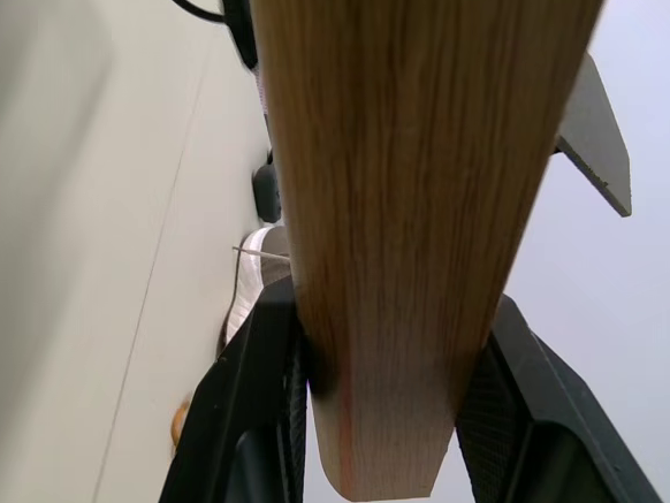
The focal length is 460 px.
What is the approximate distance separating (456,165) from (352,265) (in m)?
0.018

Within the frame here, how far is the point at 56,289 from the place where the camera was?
200mm

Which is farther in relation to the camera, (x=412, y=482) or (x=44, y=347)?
(x=44, y=347)

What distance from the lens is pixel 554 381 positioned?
0.062 m

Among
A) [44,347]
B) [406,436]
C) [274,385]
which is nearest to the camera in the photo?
[274,385]

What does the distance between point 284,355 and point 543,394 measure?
0.035 metres

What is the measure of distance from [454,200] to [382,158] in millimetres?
10

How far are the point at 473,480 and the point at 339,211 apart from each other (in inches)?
2.15

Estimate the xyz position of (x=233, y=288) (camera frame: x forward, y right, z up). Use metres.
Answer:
(0.503, -0.113, -0.041)

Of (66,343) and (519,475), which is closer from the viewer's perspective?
(519,475)

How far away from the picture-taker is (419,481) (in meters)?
0.106

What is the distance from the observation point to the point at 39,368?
0.187 metres

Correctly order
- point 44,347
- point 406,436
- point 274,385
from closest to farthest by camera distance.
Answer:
point 274,385, point 406,436, point 44,347

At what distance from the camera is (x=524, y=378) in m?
0.062

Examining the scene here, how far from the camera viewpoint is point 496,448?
65mm

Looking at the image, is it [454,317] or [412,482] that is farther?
[412,482]

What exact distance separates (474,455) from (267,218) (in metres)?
0.554

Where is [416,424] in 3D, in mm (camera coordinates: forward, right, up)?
(83, 15, -31)

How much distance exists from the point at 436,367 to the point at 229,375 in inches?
1.23

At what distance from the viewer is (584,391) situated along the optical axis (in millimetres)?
62

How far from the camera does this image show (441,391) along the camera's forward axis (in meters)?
0.075

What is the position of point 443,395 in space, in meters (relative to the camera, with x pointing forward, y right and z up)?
(0.076, 0.018, -0.024)

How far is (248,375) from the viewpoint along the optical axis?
62 millimetres
